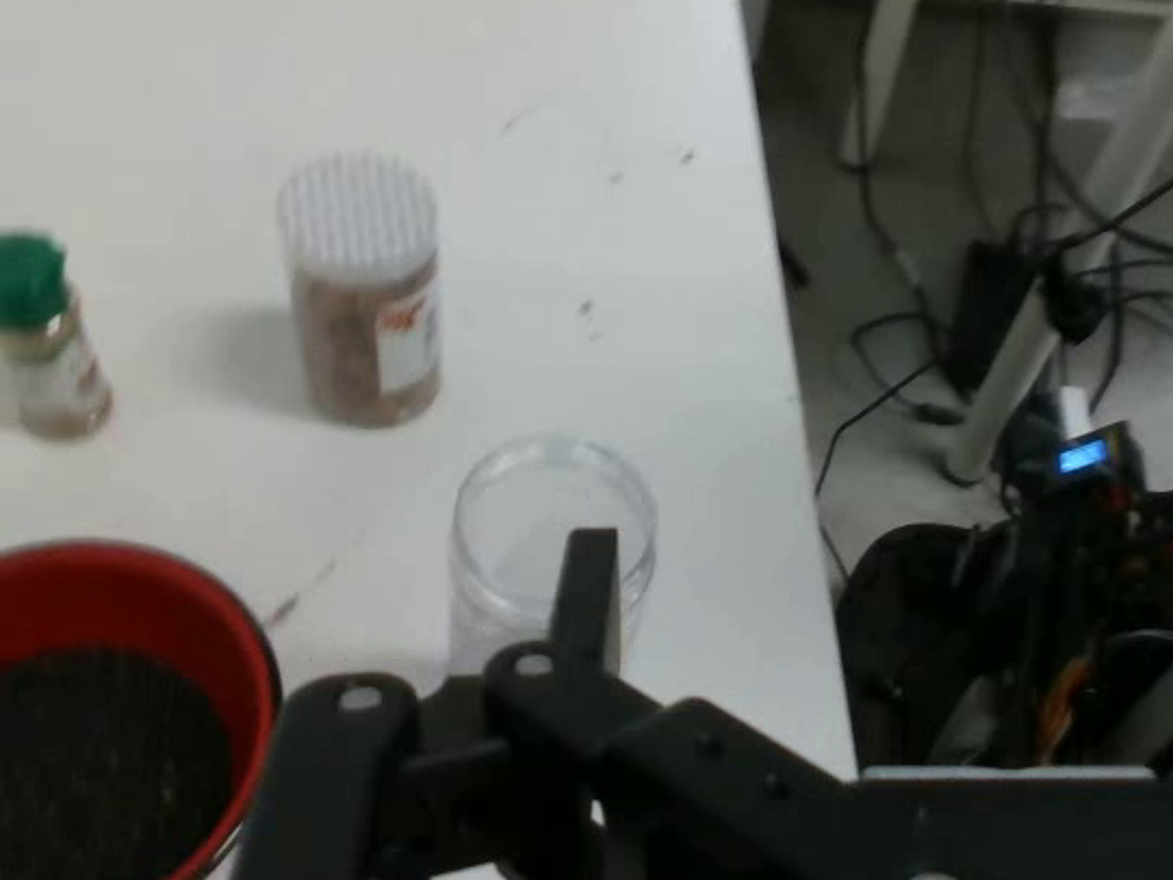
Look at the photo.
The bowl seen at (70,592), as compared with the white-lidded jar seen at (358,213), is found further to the left in the image.
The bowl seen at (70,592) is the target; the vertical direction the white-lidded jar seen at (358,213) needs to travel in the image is down.
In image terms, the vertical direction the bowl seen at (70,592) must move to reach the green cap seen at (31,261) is up.
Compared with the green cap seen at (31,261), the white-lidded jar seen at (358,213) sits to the right in the photo.
